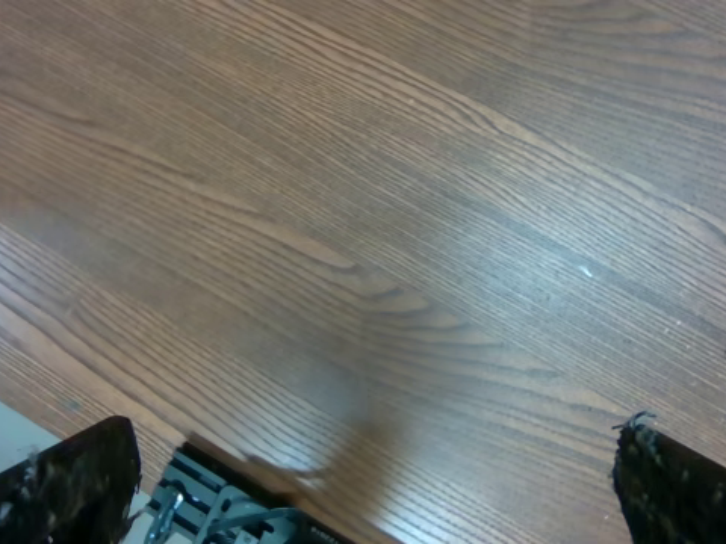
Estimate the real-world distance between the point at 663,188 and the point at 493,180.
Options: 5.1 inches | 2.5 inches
5.1 inches
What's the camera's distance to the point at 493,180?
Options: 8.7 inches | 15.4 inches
15.4 inches
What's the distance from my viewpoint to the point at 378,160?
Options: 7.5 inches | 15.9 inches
15.9 inches
